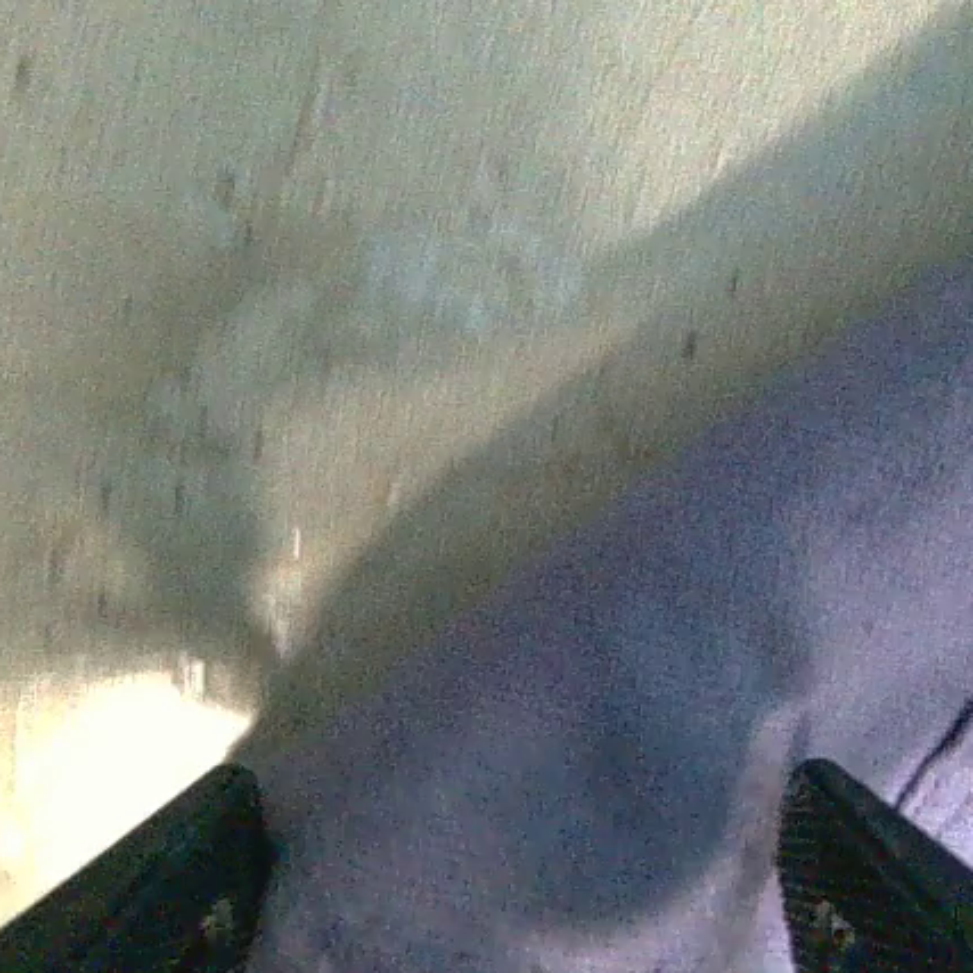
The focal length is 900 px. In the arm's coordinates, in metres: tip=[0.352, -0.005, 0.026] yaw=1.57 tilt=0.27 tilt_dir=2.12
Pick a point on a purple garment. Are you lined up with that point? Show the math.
Purple garment: at (942, 573)
Going straight down, the gripper lands at: (517, 796)
Error right in the picture ≈ 0.051 m
Error up in the picture ≈ 0.020 m
Picture right, in the arm's axes = (cos(yaw), sin(yaw)) = (cos(1.57), sin(1.57)) = (0.001, 1.000)
Picture up, in the arm's axes = (-sin(yaw), cos(yaw)) = (-1.000, 0.001)
Move = error right · picture right + error up · picture up = 0.051 · (0.001, 1.000) + 0.020 · (-1.000, 0.001) = (-0.020, 0.051) m
Target = tip + move = (0.352, -0.005) + (-0.020, 0.051) = (0.332, 0.046) m
Length of the move = √((-0.020)² + 0.051²) = 0.055 m
Lined up (within 0.02 m)? 0.055 ≥ 0.02, so no
